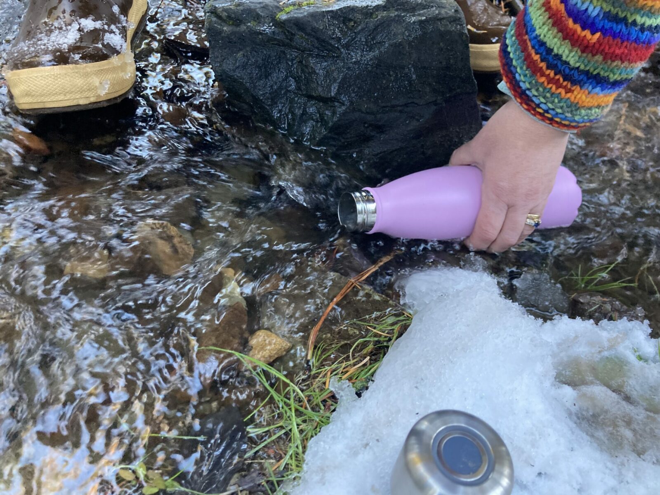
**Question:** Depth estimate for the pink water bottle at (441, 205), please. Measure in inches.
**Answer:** ~25.7in

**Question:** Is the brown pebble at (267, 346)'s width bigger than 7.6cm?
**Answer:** no

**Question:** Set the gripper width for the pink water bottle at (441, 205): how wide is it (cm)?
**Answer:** ~7.5cm

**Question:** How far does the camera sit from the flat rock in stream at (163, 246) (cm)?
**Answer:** ~65.0cm

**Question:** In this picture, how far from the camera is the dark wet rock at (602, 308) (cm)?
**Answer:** ~66.2cm

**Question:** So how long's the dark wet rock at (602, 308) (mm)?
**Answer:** ~79mm

